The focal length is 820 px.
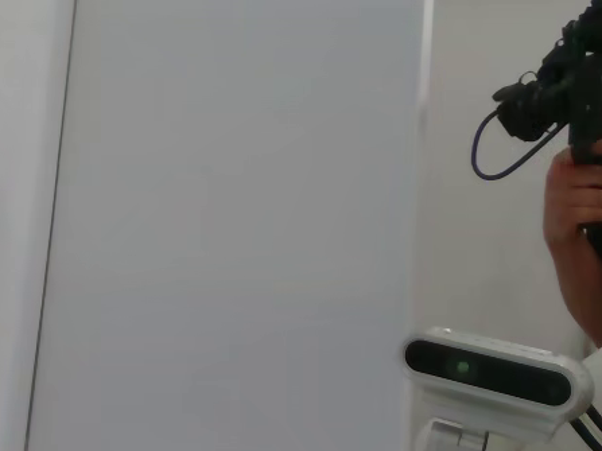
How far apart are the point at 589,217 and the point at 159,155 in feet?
1.439

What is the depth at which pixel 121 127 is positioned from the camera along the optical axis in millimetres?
860

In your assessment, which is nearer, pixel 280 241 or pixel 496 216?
pixel 280 241

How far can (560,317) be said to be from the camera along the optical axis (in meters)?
1.685

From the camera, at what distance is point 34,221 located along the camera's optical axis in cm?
82.8

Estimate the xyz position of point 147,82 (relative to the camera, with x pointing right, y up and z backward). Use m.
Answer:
(-0.162, 0.151, -0.862)

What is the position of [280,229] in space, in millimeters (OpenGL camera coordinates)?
(-20, -4, -812)

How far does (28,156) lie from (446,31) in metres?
1.220

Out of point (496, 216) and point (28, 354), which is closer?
point (28, 354)

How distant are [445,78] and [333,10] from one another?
0.997m

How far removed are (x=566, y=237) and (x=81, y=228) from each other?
50.4 centimetres

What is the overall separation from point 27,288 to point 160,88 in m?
0.248

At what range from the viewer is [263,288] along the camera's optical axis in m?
0.804

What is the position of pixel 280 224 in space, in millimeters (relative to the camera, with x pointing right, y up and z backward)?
(-20, 1, -812)

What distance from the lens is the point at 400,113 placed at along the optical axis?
0.814m

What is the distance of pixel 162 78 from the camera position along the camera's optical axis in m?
0.860

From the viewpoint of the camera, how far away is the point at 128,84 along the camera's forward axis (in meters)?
0.866

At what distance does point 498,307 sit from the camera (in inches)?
66.50

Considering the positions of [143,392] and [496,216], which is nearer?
[143,392]

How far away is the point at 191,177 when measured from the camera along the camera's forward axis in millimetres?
836

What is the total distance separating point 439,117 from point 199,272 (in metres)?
1.073
